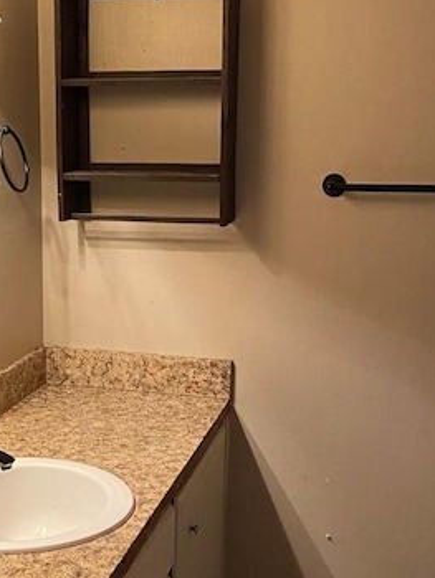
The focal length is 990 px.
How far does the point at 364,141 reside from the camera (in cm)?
239

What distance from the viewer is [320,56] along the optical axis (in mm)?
2374

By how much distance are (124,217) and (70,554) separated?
106 centimetres

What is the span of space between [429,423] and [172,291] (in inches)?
28.3

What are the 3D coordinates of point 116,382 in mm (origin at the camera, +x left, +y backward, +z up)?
(266, -2572, -245)

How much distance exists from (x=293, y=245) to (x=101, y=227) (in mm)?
492

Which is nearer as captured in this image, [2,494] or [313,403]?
[2,494]

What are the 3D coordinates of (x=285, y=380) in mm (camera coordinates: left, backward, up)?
(-171, -2521, -234)

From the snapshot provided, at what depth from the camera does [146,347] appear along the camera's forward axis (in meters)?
2.57

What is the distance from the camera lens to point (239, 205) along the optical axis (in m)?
2.46

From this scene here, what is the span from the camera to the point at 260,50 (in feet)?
7.86

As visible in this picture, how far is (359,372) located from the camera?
2480 mm

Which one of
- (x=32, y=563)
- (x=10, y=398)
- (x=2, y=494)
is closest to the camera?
(x=32, y=563)

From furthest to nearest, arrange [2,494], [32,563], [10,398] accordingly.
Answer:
[10,398]
[2,494]
[32,563]

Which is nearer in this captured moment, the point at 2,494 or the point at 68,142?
the point at 2,494

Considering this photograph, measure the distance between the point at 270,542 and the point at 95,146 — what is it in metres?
1.13

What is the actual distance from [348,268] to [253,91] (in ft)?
1.60

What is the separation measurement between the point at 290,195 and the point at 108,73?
0.54 meters

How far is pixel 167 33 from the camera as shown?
2.41m

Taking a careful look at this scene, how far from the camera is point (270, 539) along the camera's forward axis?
103 inches

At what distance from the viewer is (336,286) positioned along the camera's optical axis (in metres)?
2.45

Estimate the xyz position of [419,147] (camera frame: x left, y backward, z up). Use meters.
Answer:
(-0.47, -2.36, 0.33)
